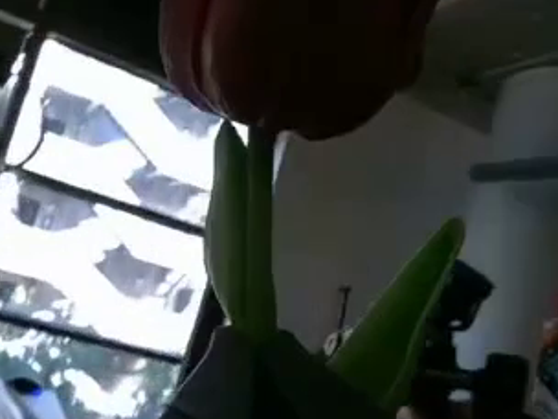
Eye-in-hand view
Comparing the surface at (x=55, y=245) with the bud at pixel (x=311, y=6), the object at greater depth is the surface at (x=55, y=245).
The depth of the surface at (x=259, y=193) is 113mm.
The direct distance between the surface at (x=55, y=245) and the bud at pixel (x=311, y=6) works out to 3067mm.
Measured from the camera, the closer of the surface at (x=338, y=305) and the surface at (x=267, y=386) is the surface at (x=267, y=386).
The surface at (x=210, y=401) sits 71mm from the camera.
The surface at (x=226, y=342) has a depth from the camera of 92mm.
